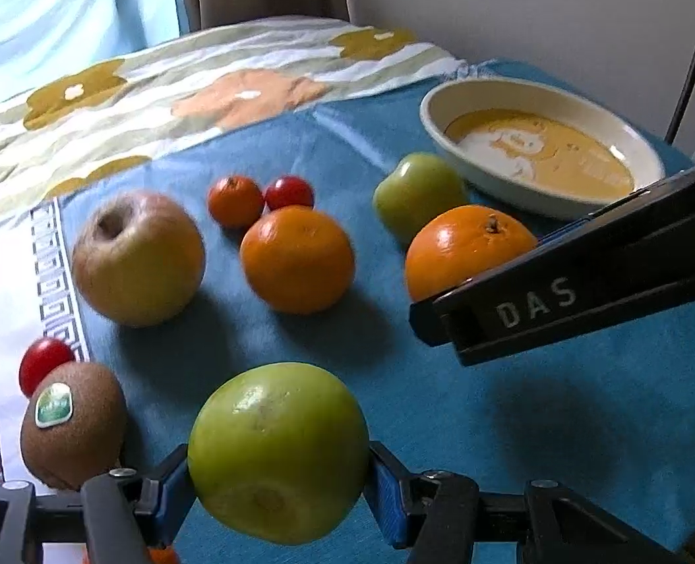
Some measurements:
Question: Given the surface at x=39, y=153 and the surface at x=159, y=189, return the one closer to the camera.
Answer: surface at x=159, y=189

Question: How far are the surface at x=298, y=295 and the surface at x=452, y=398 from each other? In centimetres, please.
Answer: 8.7

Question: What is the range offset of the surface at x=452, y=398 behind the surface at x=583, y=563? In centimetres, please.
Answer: 15.7

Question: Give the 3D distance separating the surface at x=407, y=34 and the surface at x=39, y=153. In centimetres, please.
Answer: 88.2

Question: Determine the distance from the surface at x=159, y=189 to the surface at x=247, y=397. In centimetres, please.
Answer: 27.3

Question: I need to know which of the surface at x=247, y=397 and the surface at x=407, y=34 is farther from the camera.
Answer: surface at x=407, y=34

